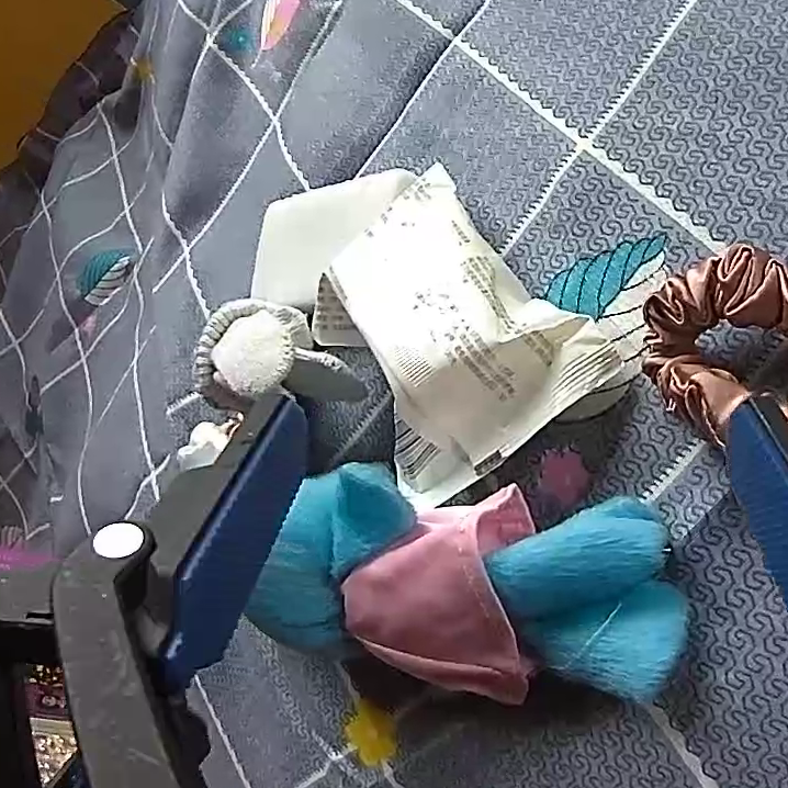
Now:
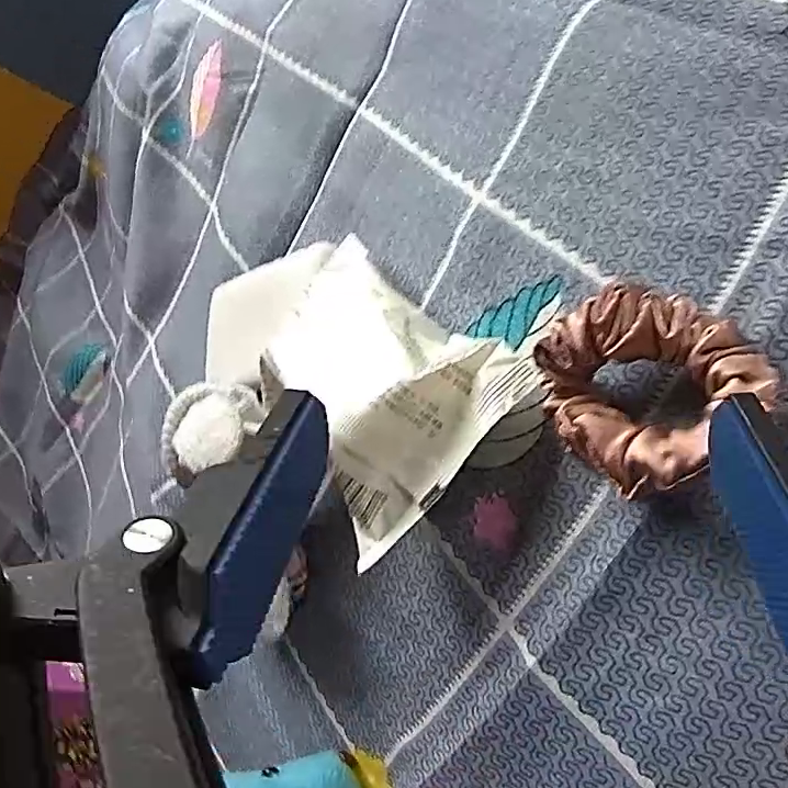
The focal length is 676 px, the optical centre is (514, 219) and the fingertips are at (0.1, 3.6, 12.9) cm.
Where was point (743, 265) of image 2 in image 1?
out of view
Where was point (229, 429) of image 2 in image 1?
[279, 351]
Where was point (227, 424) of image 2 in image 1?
[277, 345]
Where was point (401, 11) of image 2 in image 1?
out of view
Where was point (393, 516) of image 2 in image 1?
[442, 473]
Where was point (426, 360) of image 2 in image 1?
[510, 320]
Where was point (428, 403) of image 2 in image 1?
[504, 367]
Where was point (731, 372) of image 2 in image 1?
out of view
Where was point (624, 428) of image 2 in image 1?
[740, 390]
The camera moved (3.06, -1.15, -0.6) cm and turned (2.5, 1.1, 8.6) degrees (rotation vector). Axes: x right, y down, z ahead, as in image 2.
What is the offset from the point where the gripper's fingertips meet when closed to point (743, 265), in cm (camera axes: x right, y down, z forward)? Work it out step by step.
Same point in image 1: out of view, so can't triangulate
Depth ≈ 17.8 cm
Right of the camera ≈ 6.3 cm
Down from the camera ≈ 1.2 cm
Offset = (right, down, depth) - fingertips = (6.3, 1.2, 17.8) - (0.1, 3.6, 12.9) = (6.2, -2.4, 4.9) cm
If I closed now, would that point be between the fingertips? no
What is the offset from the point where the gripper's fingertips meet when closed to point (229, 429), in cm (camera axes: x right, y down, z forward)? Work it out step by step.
Same point in image 1: (279, 351)
Lens distortion: too large to triangulate
Depth ≈ 22.5 cm
Right of the camera ≈ -10.5 cm
Down from the camera ≈ 7.7 cm
Offset = (right, down, depth) - fingertips = (-10.5, 7.7, 22.5) - (0.1, 3.6, 12.9) = (-10.6, 4.1, 9.6) cm
If I closed now, would that point be between the fingertips? no
